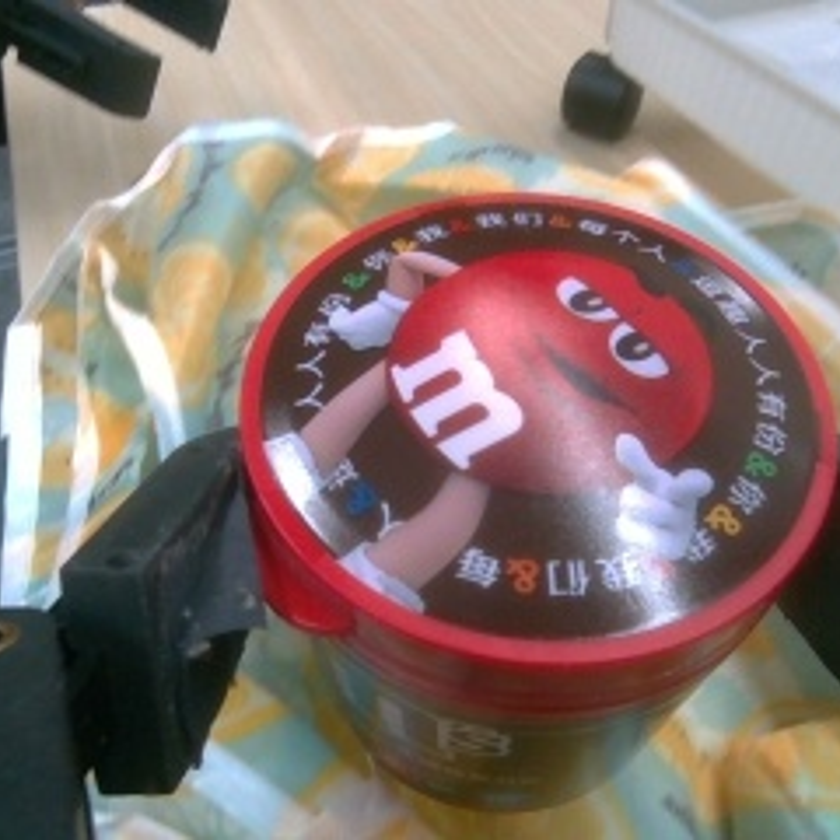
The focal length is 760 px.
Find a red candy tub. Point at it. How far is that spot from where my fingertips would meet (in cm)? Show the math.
Where the fingertips would meet: at (510, 478), depth ≈ 11.2 cm
Red candy tub: at (540, 442), depth ≈ 8.0 cm
Ahead = object depth - fingertip depth = 8.0 - 11.2 = -3.2 cm
Right of the fingertips ≈ 0.1 cm
Down from the fingertips ≈ -0.6 cm
Distance = √(ahead² + right² + down²) = √((-3.2)² + 0.1² + (-0.6)²) = 3.3 cm
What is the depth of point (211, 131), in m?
0.235
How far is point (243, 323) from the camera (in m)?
0.218
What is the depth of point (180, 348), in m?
0.201
